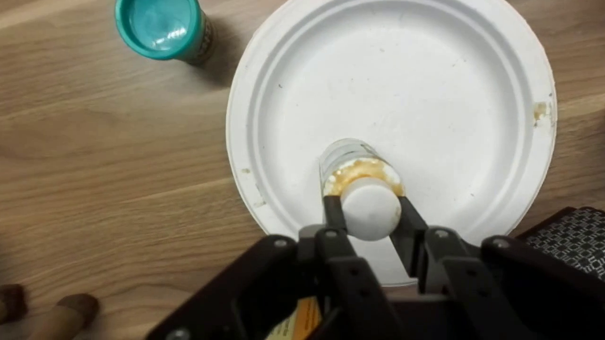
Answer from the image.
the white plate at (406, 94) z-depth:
24.5cm
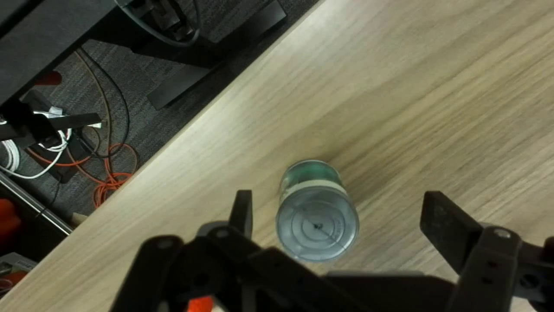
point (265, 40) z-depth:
121.3cm
